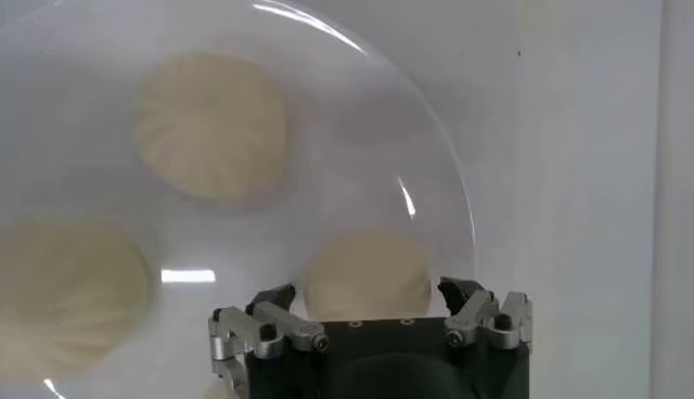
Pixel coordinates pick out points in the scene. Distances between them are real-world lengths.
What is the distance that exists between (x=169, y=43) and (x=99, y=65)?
1.43 inches

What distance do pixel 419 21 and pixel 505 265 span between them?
19.0cm

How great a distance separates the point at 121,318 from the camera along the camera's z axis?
0.19m

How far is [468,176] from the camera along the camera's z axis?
0.858 ft

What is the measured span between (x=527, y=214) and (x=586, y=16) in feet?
0.57

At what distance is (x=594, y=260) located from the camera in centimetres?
29.6

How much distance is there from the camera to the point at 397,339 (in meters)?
0.15

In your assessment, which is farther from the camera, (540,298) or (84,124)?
(540,298)

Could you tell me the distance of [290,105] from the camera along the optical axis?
0.22 m

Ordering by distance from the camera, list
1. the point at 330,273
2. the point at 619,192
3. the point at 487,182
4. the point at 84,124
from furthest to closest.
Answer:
1. the point at 619,192
2. the point at 487,182
3. the point at 330,273
4. the point at 84,124

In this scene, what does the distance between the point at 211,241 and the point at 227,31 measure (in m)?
0.12

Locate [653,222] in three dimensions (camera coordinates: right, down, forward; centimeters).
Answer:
(26.8, 1.4, 31.2)

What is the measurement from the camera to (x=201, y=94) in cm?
19.7

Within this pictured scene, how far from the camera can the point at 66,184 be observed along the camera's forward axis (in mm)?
184

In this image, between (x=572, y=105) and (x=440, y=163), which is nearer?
(x=440, y=163)

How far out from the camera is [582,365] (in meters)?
0.29

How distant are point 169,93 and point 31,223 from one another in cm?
9.5

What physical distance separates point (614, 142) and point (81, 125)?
382 mm

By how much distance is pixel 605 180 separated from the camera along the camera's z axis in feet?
0.98

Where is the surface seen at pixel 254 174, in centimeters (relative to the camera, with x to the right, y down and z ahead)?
(-5.6, -1.9, 21.0)

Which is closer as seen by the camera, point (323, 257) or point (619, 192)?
point (323, 257)

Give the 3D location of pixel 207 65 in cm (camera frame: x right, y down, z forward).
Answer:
(-7.9, -7.8, 19.6)

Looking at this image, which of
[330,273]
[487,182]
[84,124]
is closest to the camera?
[84,124]
